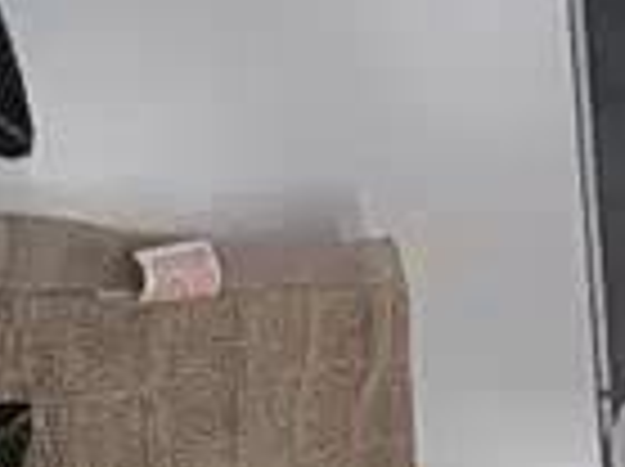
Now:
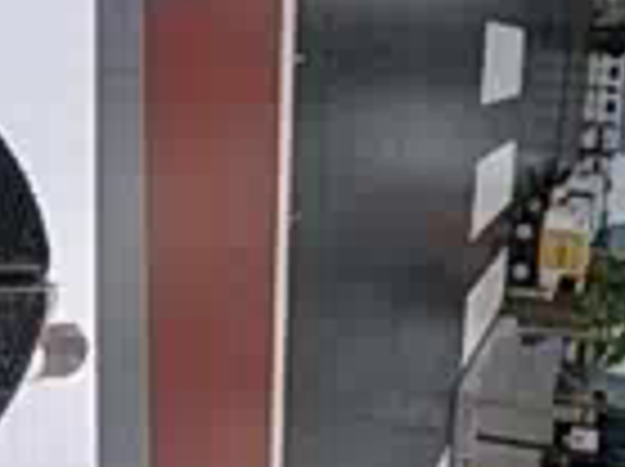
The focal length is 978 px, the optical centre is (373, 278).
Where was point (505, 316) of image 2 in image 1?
out of view
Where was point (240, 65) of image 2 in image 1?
out of view
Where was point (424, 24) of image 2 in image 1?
out of view
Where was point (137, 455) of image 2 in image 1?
hidden
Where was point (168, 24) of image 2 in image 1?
out of view
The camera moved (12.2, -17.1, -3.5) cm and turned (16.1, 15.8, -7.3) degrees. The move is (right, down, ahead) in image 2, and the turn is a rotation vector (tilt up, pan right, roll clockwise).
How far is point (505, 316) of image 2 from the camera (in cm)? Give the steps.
Same point in image 1: out of view, so can't triangulate
Depth by eye ≈ 877.3 cm
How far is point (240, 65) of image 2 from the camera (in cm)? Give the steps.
Same point in image 1: out of view, so can't triangulate
Depth by eye ≈ 270.4 cm
